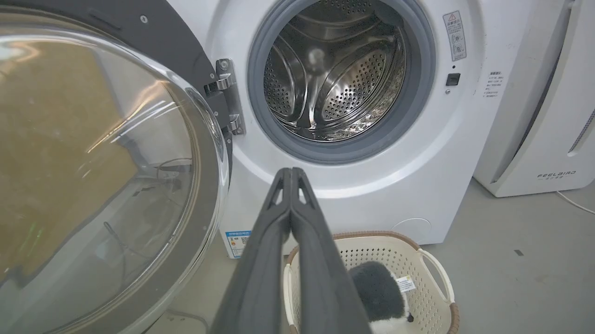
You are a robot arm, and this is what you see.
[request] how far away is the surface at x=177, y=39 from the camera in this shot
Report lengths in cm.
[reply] 27.3
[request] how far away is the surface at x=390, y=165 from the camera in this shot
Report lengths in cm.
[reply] 49.6
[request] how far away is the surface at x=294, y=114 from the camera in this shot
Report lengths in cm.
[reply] 81.9
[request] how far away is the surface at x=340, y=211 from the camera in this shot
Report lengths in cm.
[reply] 53.9
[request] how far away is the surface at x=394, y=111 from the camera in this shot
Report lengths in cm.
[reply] 46.3
